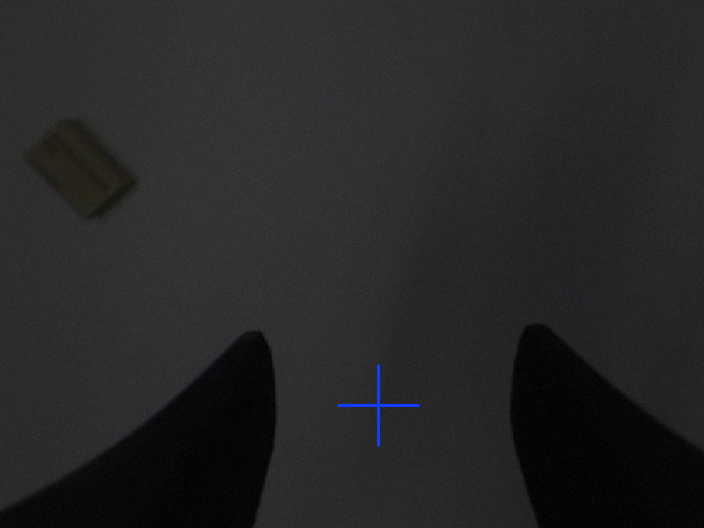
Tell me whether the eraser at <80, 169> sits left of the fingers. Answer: yes
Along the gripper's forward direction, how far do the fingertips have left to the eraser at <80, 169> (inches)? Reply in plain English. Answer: Ignoring sideways offset, the eraser at <80, 169> is ahead of the fingertips along the tool axis by 4.8 inches.
